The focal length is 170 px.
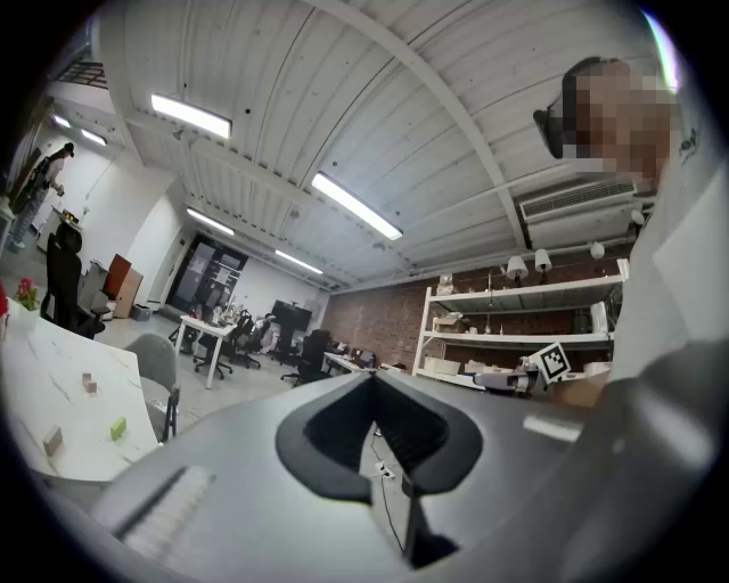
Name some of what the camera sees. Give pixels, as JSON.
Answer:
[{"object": "blocks", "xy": [117, 428]}]

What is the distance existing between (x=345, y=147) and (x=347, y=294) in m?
4.11

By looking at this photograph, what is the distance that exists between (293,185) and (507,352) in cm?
350.5

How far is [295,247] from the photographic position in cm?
408.0

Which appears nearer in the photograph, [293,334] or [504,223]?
[504,223]

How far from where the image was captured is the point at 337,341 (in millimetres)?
4585

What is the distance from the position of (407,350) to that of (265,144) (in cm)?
359.2

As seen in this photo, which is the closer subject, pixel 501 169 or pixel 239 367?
pixel 501 169

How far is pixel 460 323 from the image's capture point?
5.412 ft

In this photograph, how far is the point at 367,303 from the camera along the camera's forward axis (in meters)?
4.26

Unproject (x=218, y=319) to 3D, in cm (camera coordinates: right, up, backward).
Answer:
(-254.7, -52.7, -232.0)

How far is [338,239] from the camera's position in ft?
10.79

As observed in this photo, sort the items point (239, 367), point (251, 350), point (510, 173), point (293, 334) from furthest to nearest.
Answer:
point (293, 334) > point (251, 350) > point (239, 367) > point (510, 173)

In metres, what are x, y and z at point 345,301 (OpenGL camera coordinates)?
(-0.730, -0.396, -5.151)

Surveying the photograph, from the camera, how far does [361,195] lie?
210.6 cm

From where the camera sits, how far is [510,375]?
228 mm

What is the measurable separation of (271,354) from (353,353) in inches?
110.73

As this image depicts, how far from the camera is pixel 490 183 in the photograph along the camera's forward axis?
1.43m
